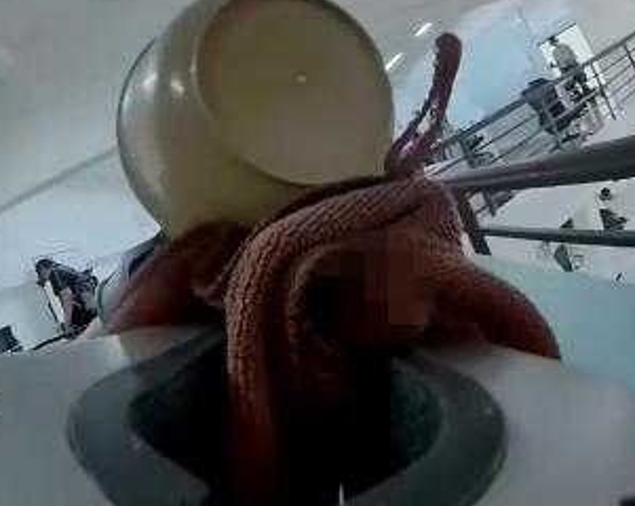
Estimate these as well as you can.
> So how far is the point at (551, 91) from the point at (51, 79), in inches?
About 217.5in apart.
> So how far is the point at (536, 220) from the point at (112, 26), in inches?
About 175.9in apart.
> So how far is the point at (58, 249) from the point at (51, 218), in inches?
About 18.3in apart.
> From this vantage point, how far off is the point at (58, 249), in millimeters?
Looks like 3613mm.
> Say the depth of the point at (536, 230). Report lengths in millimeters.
I'd say 920mm.
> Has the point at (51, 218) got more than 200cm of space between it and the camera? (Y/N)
Y.
